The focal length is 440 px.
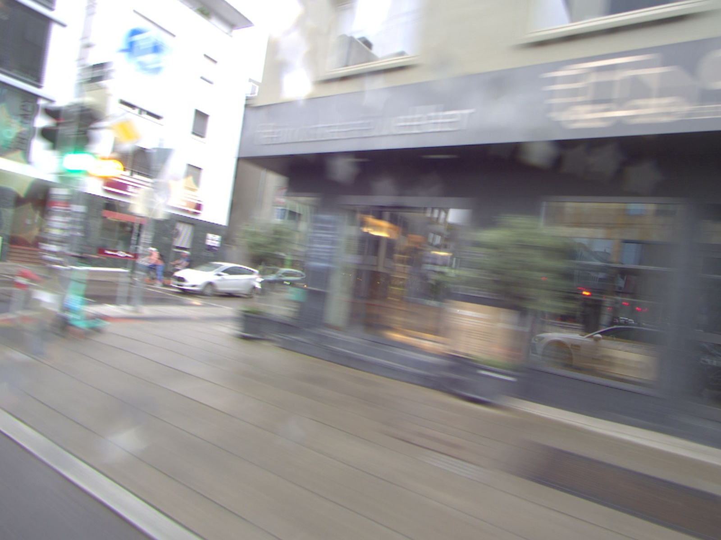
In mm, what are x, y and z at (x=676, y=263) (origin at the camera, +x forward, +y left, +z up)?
(5197, -3829, 71)

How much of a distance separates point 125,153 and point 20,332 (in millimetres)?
3449

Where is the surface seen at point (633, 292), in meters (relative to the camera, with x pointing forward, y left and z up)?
(8.10, -5.14, -0.40)

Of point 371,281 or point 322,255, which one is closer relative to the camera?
point 322,255

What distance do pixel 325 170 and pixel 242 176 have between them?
26.4 meters

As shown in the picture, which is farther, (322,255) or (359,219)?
(359,219)

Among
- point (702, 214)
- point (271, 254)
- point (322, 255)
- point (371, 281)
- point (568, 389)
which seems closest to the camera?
point (702, 214)

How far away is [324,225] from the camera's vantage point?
869 cm

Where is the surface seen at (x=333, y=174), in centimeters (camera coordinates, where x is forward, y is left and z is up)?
(870, 51, 178)

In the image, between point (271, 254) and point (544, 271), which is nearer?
point (544, 271)

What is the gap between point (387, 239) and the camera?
1163cm

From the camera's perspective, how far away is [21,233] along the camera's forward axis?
22.9 m

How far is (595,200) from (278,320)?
6116mm

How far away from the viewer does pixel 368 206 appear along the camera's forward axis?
806 centimetres

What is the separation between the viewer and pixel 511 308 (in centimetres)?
568

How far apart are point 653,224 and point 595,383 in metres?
4.14

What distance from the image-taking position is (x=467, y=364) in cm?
662

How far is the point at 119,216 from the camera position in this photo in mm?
24417

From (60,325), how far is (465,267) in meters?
5.98

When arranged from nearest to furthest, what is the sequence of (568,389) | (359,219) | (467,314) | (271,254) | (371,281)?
(568,389) → (467,314) → (271,254) → (359,219) → (371,281)

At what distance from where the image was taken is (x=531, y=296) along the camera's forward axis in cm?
545

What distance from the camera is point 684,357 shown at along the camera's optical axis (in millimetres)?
5041

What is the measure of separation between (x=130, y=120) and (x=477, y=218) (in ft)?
16.0
